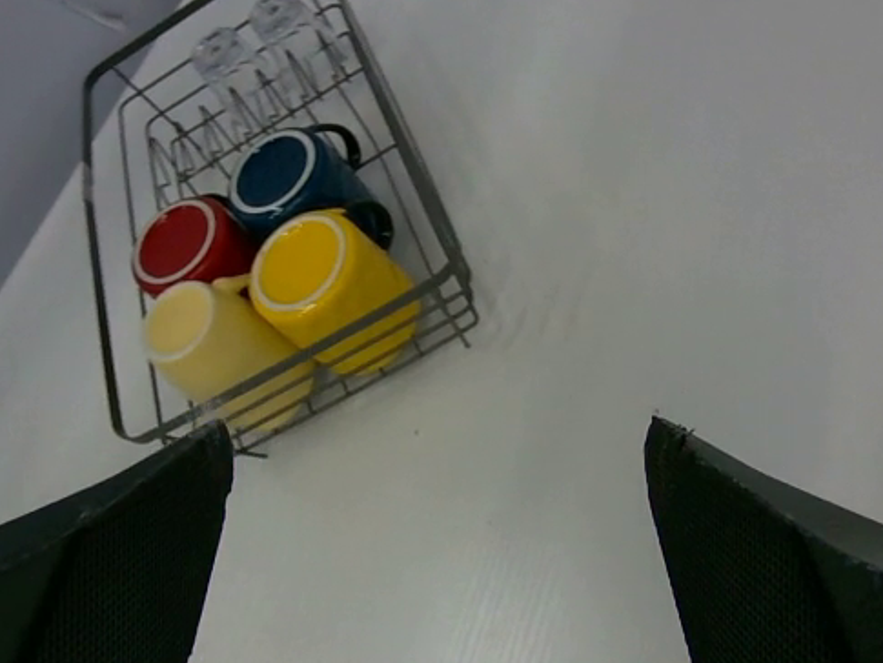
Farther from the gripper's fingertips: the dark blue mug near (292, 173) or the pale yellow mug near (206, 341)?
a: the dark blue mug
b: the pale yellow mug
a
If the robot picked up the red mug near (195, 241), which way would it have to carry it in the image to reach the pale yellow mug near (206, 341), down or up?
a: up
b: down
b
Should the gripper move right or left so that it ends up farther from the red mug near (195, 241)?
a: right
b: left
a
